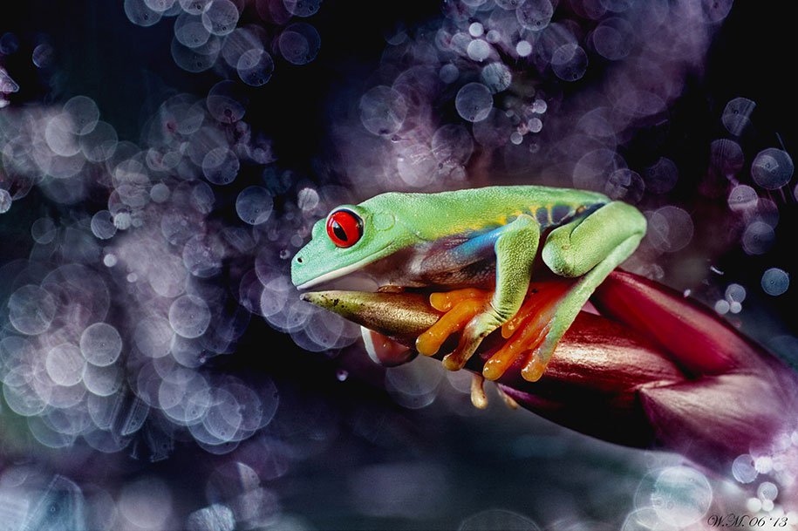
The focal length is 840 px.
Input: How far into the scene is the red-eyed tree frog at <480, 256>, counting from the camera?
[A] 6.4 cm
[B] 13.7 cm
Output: B
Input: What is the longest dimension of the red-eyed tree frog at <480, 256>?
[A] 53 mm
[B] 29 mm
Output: A
